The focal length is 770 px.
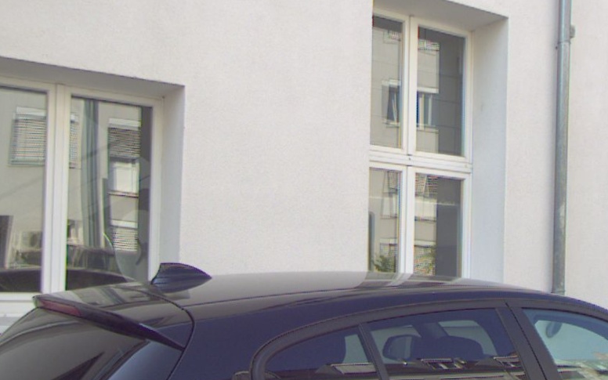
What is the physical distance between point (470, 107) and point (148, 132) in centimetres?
286

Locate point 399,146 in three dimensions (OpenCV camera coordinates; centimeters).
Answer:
(78, -33, 633)

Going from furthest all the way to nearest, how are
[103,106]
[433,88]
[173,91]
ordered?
[433,88] → [103,106] → [173,91]

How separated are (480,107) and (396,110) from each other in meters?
0.76

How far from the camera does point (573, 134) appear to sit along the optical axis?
6.88 meters

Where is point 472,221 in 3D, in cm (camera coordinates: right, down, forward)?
(142, 26, 652)

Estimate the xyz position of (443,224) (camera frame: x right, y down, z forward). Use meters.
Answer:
(1.35, 0.33, 7.48)

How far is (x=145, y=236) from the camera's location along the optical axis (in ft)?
16.9

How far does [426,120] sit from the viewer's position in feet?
24.8

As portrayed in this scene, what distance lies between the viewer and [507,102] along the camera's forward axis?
6423 mm

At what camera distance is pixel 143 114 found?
5.25 meters

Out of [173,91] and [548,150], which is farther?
[548,150]

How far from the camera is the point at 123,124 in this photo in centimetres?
652

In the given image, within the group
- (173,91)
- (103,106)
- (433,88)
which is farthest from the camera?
(433,88)

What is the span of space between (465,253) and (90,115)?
3455 millimetres

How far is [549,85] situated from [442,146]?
3.40ft

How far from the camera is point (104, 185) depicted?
29.3 feet

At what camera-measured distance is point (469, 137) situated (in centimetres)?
660

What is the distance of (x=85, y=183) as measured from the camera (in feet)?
28.8

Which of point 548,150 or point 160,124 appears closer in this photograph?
point 160,124

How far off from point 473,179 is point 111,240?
3028 millimetres

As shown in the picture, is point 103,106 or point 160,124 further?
point 103,106

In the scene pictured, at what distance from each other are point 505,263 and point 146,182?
3016mm
